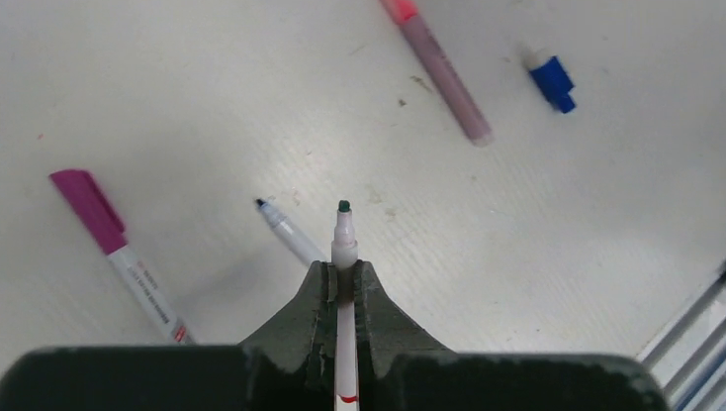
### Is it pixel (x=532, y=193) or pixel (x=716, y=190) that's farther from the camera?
Pixel (x=716, y=190)

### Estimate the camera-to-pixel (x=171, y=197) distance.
About 0.203 meters

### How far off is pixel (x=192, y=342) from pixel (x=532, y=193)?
About 0.209 meters

